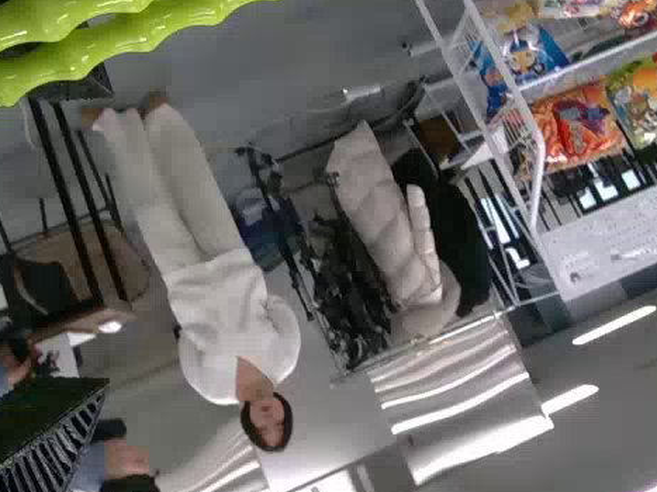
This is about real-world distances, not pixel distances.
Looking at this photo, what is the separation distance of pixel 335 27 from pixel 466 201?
134.8 cm

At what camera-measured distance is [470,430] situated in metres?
3.708

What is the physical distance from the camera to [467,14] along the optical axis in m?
1.466

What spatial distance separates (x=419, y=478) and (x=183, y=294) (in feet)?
7.361

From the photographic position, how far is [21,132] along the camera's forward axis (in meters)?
2.248

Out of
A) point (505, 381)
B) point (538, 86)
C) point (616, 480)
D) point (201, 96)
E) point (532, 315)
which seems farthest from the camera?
point (532, 315)

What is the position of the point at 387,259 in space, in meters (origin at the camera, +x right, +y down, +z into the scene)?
(0.358, 0.080, 3.398)

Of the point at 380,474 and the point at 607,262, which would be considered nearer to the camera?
the point at 607,262

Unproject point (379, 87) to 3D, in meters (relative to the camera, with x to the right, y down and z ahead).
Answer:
(0.304, -0.957, 3.335)

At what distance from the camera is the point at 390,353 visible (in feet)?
11.859

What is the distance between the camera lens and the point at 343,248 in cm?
319.3

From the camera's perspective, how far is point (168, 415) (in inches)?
188.04

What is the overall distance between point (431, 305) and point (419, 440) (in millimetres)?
983

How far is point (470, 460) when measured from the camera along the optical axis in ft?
12.085

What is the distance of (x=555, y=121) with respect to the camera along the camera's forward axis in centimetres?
155.3

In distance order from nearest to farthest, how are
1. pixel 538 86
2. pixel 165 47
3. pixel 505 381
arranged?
pixel 538 86
pixel 165 47
pixel 505 381

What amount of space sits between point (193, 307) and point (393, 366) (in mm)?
1833

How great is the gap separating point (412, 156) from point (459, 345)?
4.261ft

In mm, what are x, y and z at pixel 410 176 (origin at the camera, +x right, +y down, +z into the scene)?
(509, -438, 3485)

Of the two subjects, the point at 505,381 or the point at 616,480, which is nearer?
the point at 616,480

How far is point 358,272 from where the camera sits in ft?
11.018

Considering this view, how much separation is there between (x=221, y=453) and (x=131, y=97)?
337.7 cm
